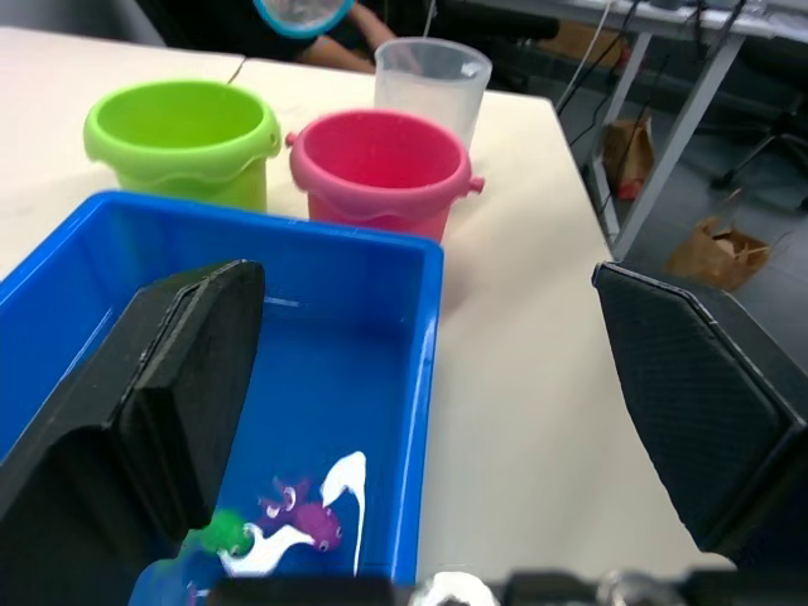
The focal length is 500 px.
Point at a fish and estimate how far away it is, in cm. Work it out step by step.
Pixel: (316, 520)
Edges: (263, 497), (340, 525)
Size in the image = sqrt((340 - 263)^2 + (525 - 497)^2) = 82 px
Actual size ≈ 3.3 cm
Depth = focal length * actual size / size in the image = 500 * 3.3 / 82 = 20.1 cm
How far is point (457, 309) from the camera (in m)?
0.324
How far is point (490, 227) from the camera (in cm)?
40.5
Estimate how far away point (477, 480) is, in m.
0.232
